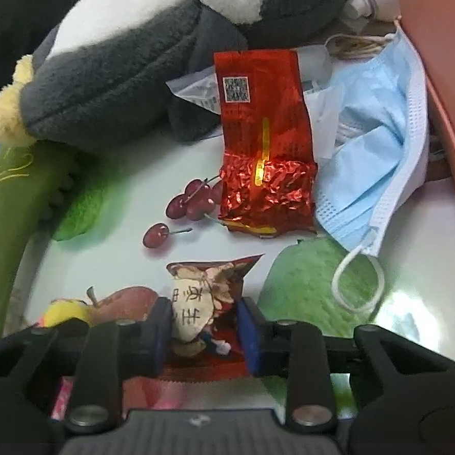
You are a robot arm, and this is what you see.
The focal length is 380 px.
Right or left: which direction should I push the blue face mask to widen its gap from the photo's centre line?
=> Right
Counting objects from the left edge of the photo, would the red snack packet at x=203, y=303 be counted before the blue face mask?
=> Yes
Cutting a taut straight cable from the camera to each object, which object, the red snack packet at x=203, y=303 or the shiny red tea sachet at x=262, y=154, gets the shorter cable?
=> The red snack packet
